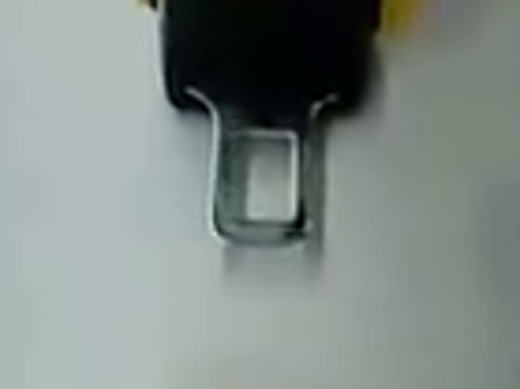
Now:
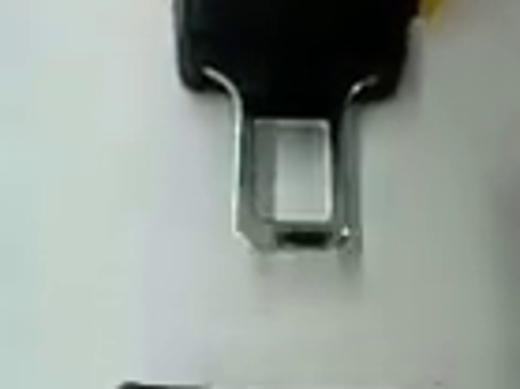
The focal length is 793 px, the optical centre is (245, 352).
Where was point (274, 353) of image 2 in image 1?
[270, 362]
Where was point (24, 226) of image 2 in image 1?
[31, 246]
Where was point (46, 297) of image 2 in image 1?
[53, 312]
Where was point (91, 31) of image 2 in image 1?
[93, 65]
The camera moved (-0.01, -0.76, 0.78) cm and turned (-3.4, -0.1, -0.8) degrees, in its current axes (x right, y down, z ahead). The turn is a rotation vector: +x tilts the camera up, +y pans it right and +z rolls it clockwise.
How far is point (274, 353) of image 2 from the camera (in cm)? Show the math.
Match in image 1: (270, 362)
Lens distortion: small
Corrected for the turn = (270, 362) rotated by (3.4, 0.1, 0.8) degrees = (272, 315)
Parallax in y = 315 - 353 = -38 px
Pixels from centre = 315 - 352 = -37 px
Depth = (focal length · move down - pixels from centre · move ahead) / parallax = (793 · (-0.76) - (-37) · 0.78) / (-38) = (-602.68 - (-28.86)) / (-38) = -573.82 / (-38) = 15.1 cm
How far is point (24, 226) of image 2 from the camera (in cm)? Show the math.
Match in image 1: (31, 246)
Lens distortion: too large to triangulate
Depth ≈ 16.1 cm
